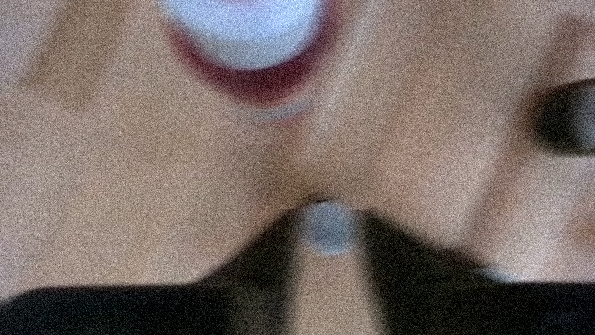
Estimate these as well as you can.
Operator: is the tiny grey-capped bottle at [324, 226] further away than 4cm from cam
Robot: yes
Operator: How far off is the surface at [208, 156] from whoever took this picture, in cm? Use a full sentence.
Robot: The distance between the lens and the surface at [208, 156] is 13.5cm.
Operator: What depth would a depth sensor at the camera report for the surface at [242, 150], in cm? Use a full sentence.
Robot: From the viewpoint of this photo, the surface at [242, 150] is 13.6cm away.
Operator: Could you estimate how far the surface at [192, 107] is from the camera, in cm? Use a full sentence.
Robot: The surface at [192, 107] sits 13.4cm from the camera.
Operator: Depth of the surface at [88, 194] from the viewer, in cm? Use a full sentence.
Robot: The surface at [88, 194] has a depth from the camera of 13.3cm.
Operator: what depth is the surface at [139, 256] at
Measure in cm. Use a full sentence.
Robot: The camera depth at the surface at [139, 256] is 13.4cm.
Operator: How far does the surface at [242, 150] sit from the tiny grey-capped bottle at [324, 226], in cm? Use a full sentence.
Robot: As the crow flies, the tiny grey-capped bottle at [324, 226] to the surface at [242, 150] is 5.8cm.
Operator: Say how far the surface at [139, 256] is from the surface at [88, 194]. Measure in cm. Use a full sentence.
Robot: Between the surface at [139, 256] and the surface at [88, 194], the distance is 3.6cm.
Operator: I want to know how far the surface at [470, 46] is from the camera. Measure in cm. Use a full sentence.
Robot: Seen from the camera, the surface at [470, 46] lies at a depth of 13.9cm.
